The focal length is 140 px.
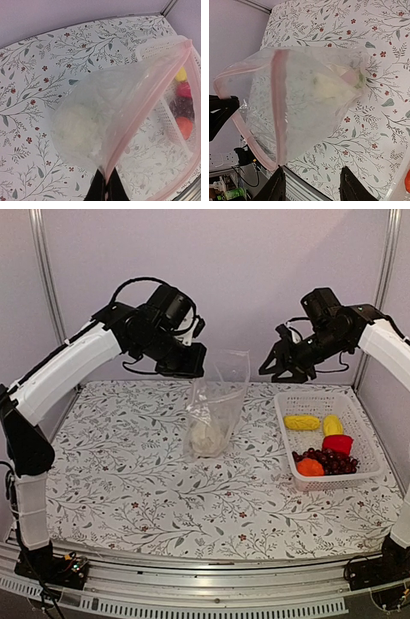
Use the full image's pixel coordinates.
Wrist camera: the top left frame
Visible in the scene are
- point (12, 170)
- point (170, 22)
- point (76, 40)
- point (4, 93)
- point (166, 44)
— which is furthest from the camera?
point (170, 22)

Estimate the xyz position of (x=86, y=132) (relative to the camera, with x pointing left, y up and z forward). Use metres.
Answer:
(0.035, -0.078, 0.345)

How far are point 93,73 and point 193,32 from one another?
52.8 cm

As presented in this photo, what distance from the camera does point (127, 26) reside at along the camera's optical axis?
1.670 feet

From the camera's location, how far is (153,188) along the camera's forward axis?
0.352 meters

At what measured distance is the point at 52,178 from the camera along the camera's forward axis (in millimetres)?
326

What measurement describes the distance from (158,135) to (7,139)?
44.2 centimetres

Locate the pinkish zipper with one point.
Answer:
[147,107]

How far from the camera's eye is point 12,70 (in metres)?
0.379

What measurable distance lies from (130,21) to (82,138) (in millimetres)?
489

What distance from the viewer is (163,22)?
56.8 cm

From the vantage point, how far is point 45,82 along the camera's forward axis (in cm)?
39.1

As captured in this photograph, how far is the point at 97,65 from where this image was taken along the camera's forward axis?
43.6 centimetres

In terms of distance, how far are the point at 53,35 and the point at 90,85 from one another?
0.226 metres

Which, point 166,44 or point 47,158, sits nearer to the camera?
point 47,158

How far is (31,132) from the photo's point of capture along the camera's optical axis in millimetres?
347

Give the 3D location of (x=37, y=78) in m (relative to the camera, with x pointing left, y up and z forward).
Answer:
(0.185, 0.064, 0.389)

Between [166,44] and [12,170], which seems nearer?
[12,170]
